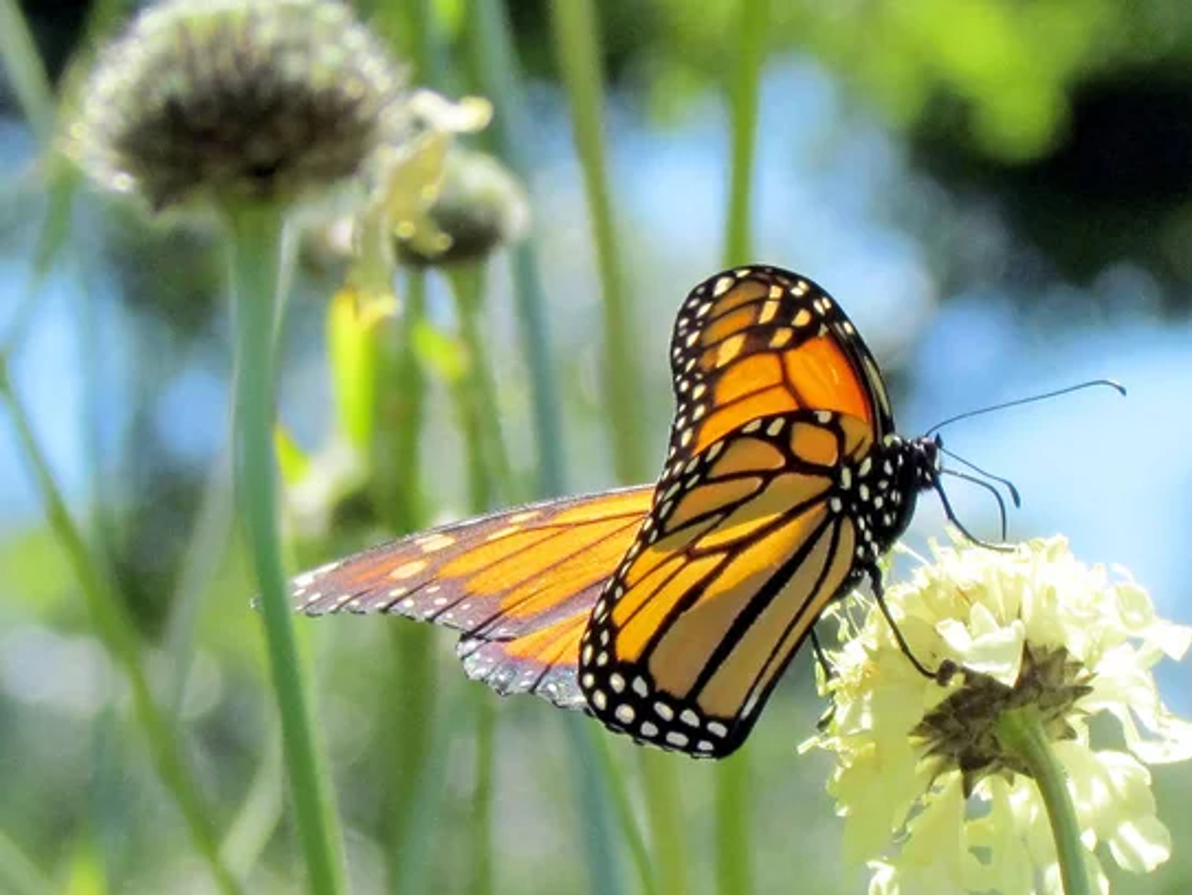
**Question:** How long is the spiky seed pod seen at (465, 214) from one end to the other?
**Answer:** 2.1cm

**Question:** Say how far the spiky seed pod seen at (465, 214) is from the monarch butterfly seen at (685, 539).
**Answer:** 9.4cm

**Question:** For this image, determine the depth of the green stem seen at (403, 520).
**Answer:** 40.5cm

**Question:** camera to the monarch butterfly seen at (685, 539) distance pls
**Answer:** 34.3cm

